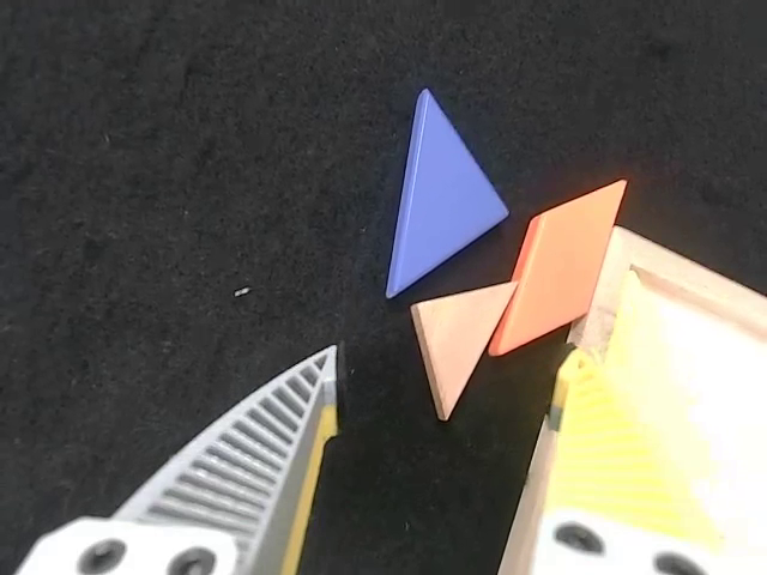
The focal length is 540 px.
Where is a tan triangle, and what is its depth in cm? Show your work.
Pixel: (461, 336)
Edges: (412, 318), (482, 352)
Size in pixels = √((482 − 412)² + (352 − 318)²) = 78 px
Physical size ≈ 2.4 cm
Distance from the camera = focal length × physical size ÷ size in pixels = 540 × 2.4 ÷ 78 = 16.6 cm
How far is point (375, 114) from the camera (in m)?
0.174
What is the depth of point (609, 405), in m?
0.116
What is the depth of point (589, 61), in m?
0.195
